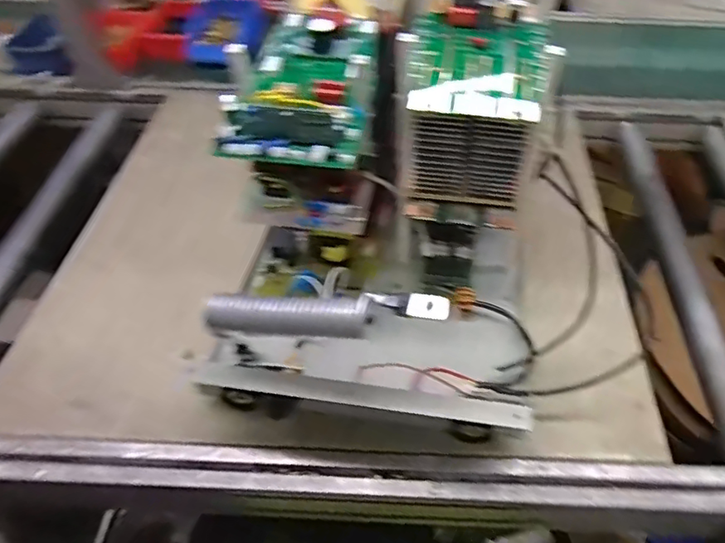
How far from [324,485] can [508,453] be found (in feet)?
0.58

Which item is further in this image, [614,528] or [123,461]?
[614,528]

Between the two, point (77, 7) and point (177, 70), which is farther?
point (177, 70)

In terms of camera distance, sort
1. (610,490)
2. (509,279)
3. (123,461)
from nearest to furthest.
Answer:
(610,490) → (123,461) → (509,279)

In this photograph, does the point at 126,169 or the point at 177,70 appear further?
the point at 177,70

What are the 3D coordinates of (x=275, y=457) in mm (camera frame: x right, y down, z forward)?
(-81, 178, 561)

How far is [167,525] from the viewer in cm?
98.7

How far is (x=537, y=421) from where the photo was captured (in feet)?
1.78

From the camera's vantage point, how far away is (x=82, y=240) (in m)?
0.74

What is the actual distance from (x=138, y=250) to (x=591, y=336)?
1.916 ft

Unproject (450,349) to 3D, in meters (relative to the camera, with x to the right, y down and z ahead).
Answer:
(0.103, 0.089, 0.638)

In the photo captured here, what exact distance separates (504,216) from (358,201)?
154mm

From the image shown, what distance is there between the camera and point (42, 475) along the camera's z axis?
1.823ft

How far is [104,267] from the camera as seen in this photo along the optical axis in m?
0.74

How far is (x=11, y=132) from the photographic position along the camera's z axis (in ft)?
2.90

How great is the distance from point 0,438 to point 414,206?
1.524 ft

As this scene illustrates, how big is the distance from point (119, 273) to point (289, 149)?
39.3 centimetres

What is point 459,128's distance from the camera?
51.1 centimetres

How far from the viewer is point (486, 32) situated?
550mm

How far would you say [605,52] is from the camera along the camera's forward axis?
0.94m

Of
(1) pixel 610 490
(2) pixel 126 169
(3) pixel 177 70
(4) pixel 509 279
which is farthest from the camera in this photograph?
(3) pixel 177 70

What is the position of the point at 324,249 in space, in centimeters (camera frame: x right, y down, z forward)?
(-4.0, -2.6, 62.9)

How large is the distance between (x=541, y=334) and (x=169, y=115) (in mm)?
641
